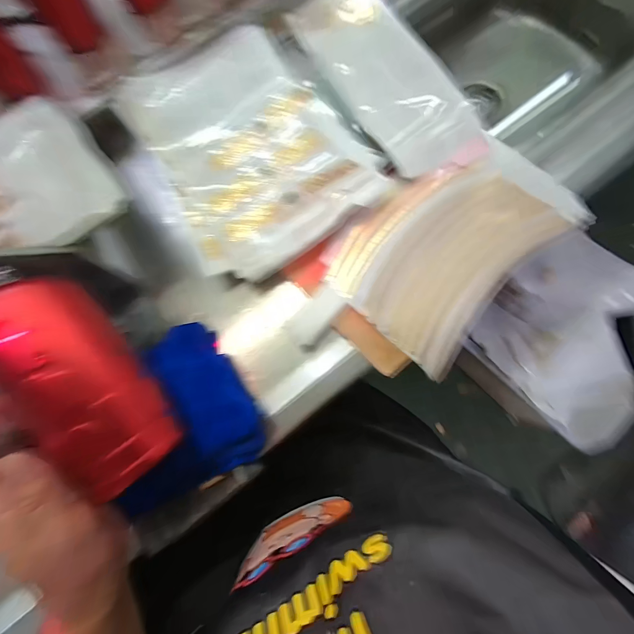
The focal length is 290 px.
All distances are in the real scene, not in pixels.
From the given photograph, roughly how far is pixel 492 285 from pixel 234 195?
30.6 cm

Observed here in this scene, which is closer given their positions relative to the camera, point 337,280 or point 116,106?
point 337,280

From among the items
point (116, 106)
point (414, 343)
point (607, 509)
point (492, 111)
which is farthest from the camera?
point (607, 509)

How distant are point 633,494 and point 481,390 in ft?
1.518

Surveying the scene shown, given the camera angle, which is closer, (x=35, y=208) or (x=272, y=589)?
(x=272, y=589)

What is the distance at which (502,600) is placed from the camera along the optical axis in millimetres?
140

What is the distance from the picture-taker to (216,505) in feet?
0.861

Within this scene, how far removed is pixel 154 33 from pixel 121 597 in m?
0.642

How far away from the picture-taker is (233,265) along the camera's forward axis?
30.9 centimetres

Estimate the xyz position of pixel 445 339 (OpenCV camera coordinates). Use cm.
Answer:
(13.0, 2.3, 29.3)

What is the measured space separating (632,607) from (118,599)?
0.985 ft

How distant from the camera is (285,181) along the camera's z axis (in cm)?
34.7

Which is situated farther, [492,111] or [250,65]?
[492,111]

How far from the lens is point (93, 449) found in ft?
0.641

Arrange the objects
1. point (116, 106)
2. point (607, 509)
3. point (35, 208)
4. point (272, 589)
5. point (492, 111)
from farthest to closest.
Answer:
1. point (607, 509)
2. point (492, 111)
3. point (116, 106)
4. point (35, 208)
5. point (272, 589)

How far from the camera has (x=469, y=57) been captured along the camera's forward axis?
0.552m

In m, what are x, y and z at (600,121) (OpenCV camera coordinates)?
(0.357, -0.247, 0.363)

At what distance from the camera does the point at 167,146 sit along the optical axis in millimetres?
365

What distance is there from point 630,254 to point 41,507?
118.7 cm

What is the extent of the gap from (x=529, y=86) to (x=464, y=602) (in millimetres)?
754

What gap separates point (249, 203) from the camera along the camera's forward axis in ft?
1.120

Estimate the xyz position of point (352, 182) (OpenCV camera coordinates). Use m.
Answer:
(0.040, -0.153, 0.327)

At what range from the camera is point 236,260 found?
31.2 cm
